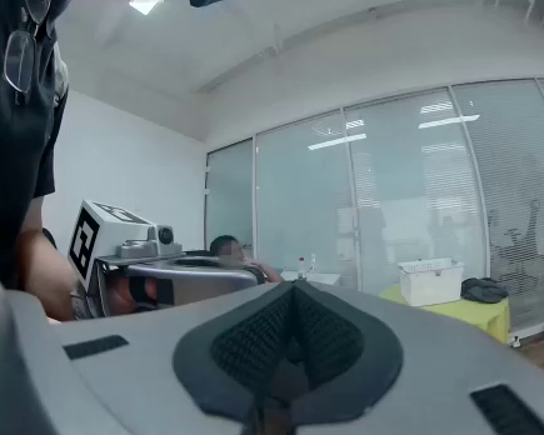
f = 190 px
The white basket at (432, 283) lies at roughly 31.3 in from the camera.
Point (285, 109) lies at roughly 75.7 in from the camera.
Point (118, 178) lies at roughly 70.4 in from the camera.
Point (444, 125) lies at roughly 42.7 in from the camera.
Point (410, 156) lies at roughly 50.3 in from the camera.
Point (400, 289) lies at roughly 44.4 in from the camera.
